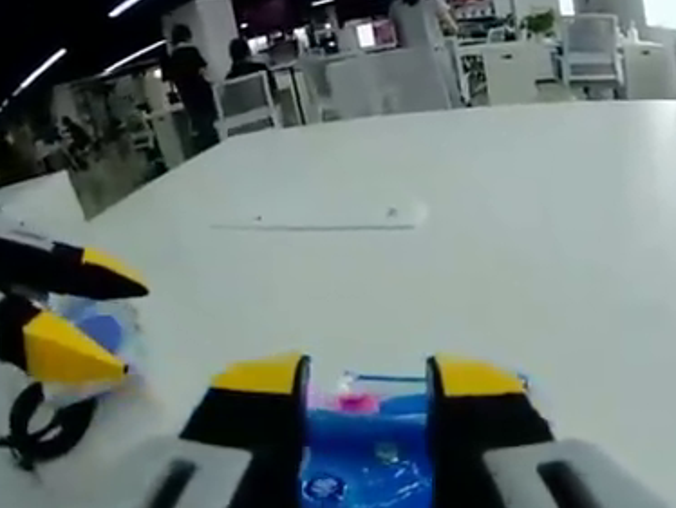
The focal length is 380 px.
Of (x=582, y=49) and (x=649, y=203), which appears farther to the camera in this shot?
(x=582, y=49)

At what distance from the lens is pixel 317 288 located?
1.225 feet

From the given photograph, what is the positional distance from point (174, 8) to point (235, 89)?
147.48 inches

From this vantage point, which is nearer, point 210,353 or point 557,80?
point 210,353

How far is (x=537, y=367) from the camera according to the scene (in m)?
0.23

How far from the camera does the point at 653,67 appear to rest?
1.85 metres

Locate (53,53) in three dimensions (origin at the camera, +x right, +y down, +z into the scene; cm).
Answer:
(-428.0, -266.9, 380.9)

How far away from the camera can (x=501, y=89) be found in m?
2.52

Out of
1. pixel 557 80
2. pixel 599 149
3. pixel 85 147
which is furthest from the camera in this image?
pixel 85 147

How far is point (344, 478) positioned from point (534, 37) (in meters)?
3.55

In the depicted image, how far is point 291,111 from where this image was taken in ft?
11.75

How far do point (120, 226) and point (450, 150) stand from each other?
2.139ft

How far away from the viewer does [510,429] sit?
0.07 m

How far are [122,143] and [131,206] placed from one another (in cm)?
480.4

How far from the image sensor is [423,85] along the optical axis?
4.440ft

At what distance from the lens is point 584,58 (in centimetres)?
201.7

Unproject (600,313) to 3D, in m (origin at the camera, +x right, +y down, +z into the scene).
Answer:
(0.202, 0.055, 0.244)

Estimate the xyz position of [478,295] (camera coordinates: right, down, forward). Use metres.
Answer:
(0.118, 0.038, 0.309)

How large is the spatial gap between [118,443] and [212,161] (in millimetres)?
832

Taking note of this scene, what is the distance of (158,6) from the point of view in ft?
14.75

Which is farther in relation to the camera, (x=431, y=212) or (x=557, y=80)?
(x=557, y=80)

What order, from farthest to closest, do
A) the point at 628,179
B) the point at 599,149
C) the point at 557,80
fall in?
1. the point at 557,80
2. the point at 599,149
3. the point at 628,179

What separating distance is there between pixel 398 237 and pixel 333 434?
264 mm
